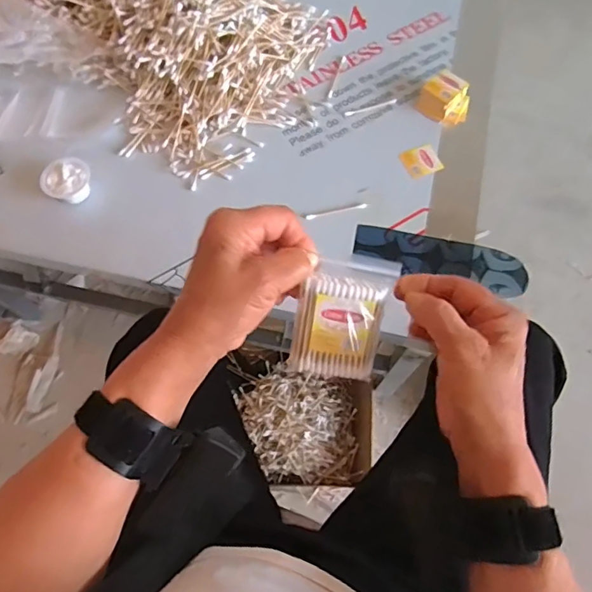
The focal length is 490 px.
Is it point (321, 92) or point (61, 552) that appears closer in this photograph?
point (61, 552)

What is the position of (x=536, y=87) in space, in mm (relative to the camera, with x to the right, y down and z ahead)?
(658, -570, 1349)

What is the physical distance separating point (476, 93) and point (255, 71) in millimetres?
283

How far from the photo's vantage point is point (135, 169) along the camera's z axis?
599mm

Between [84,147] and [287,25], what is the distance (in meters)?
0.308

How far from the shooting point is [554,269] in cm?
108.4

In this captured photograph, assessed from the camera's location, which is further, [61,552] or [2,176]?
[2,176]

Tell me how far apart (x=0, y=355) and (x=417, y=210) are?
0.854 m

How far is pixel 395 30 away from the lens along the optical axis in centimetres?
67.9

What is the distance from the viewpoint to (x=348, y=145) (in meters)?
0.612

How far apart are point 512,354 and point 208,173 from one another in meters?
0.416

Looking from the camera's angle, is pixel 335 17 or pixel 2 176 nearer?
pixel 2 176

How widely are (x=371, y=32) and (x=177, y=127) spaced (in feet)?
0.999

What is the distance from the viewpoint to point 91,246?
1.965 feet

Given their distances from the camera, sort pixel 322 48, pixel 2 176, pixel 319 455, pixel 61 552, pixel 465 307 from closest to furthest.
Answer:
pixel 61 552, pixel 465 307, pixel 2 176, pixel 322 48, pixel 319 455

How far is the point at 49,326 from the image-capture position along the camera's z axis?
1005 millimetres

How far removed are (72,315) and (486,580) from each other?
926mm

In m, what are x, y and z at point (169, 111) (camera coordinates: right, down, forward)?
(-0.161, -0.235, 0.628)

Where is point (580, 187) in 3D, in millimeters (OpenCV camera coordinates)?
(645, -247, 1118)

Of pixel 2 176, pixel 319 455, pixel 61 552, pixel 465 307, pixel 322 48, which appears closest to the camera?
pixel 61 552

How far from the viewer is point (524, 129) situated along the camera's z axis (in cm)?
134.7

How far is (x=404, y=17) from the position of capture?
68.7 centimetres

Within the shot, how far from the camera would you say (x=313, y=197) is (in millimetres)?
585
